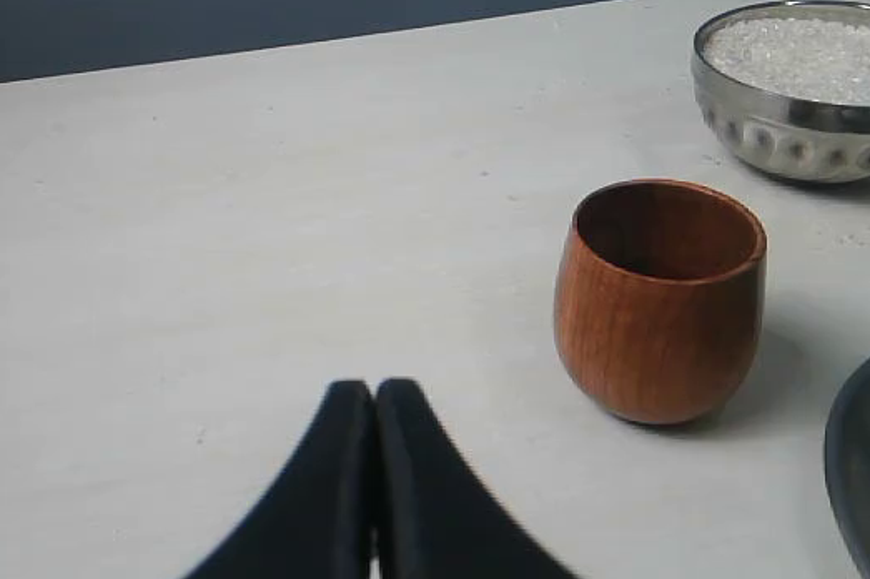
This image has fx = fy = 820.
### To center the gripper on the cup at x=659, y=290, go left or right?
right

### how far ahead along the gripper direction is the cup at x=659, y=290
Use m.
about 0.150 m

### you're the gripper. is the bowl at x=792, y=137 less than 0.19 m from your fingertips?
no

